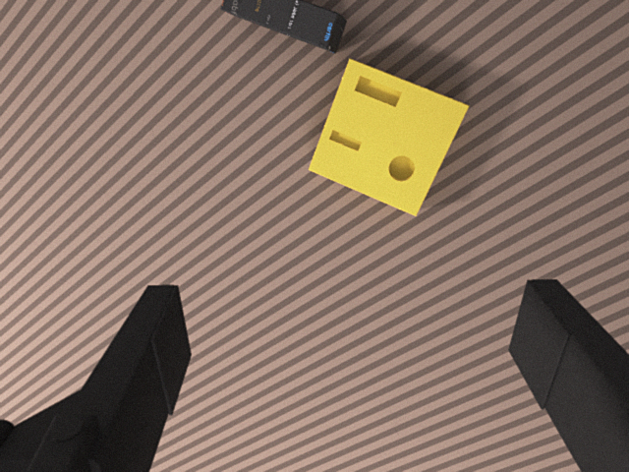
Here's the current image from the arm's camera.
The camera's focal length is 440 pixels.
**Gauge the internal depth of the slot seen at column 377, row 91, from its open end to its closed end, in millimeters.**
5 mm

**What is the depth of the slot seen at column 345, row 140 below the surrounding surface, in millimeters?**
4 mm

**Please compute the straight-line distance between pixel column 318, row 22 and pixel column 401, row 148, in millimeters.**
89 mm

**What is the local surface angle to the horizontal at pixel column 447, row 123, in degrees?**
0°

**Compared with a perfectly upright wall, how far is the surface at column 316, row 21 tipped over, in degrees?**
90°

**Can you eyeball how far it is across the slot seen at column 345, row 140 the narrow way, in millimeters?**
7 mm

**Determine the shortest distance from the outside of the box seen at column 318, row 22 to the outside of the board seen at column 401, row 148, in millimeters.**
13 mm

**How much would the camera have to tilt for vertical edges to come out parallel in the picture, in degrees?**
68°

